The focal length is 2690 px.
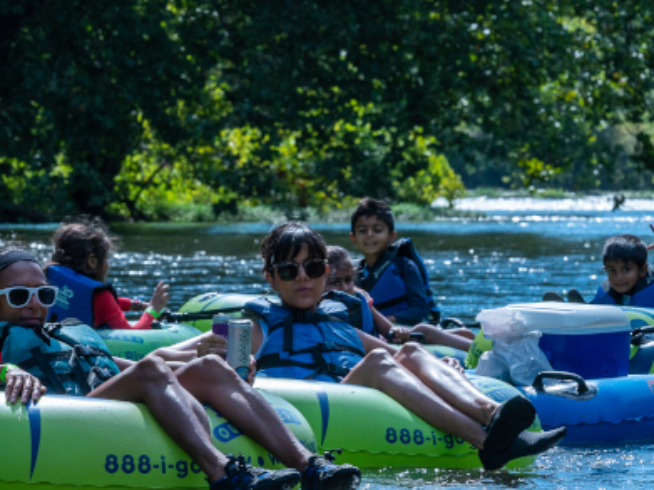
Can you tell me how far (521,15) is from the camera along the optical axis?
33022 mm

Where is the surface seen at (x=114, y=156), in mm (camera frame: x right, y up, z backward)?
(-3431, 1432, -43358)

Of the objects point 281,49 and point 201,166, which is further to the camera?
point 201,166

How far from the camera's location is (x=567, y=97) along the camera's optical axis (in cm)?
3513

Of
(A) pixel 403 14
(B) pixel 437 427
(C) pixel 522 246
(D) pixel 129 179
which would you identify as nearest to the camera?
(B) pixel 437 427

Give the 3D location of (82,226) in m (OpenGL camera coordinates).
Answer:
(-1.30, 0.10, -14.27)

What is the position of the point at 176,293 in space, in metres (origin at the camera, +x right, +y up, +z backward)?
(-1.49, -0.48, -26.58)

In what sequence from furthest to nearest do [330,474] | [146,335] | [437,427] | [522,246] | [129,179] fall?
[129,179], [522,246], [146,335], [437,427], [330,474]

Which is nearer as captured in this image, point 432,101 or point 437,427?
point 437,427

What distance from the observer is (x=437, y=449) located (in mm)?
10643

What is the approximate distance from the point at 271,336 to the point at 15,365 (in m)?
1.62

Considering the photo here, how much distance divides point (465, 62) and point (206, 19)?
4.97m

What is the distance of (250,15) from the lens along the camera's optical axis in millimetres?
34539

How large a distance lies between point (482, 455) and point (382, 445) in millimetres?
419

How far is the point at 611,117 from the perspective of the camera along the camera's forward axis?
1414 inches

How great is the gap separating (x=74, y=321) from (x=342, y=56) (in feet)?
72.9

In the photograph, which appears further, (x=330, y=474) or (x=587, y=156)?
(x=587, y=156)

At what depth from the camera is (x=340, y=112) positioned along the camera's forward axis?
32904 millimetres

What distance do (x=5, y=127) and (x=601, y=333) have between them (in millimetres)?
23088

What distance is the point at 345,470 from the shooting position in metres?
8.95

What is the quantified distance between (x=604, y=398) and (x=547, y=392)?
0.27m

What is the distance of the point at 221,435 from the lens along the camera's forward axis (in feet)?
31.1

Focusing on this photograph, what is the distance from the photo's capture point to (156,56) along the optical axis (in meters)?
34.5
